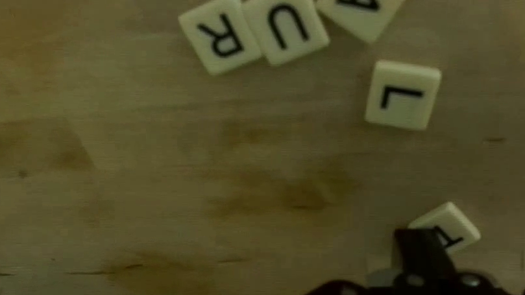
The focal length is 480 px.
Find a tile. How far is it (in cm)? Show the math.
Location: (280, 12)
Edges: (256, 36), (315, 10)
Size in the image = √((315 - 256)² + (36 - 10)²) = 64 px
Physical size ≈ 1.8 cm
Depth = focal length × physical size / size in the image = 480 × 1.8 / 64 = 13.5 cm
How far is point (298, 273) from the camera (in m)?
0.200
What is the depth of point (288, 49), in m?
0.134
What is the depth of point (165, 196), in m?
0.182
